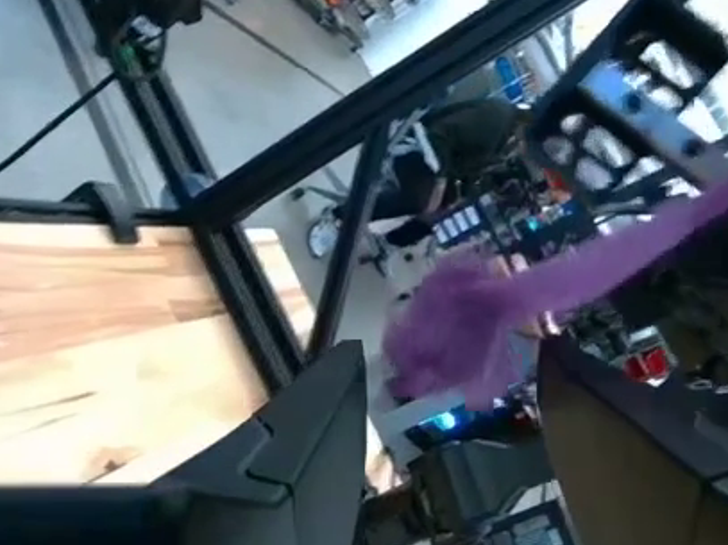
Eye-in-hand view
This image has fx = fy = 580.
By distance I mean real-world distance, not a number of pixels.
Prompt: How far do you reckon the spot at pixel column 322, row 429 is from the spot at pixel column 126, row 270?
Response: Roughly 45.6 cm

Prompt: How far do you reckon the spot at pixel column 88, row 252 is from the spot at pixel column 263, row 24?
Response: Roughly 359.9 cm

Prompt: How far do you reckon the spot at pixel column 310, row 13 is from the spot at pixel column 245, row 320?
Response: Roughly 485.8 cm

Prompt: Would the spot at pixel column 88, row 252 be farther from the viewpoint than the spot at pixel column 263, row 24?
Response: No

Prompt: Depth-wise, the spot at pixel column 322, row 429 or the spot at pixel column 126, row 270: which comes first?
Response: The spot at pixel column 322, row 429

Prompt: Of the two, the spot at pixel column 310, row 13 and the spot at pixel column 431, row 465, which one is farther back?
Response: The spot at pixel column 310, row 13

Prompt: What's the range from the camera to the spot at pixel column 245, row 320?
Response: Roughly 58.7 cm

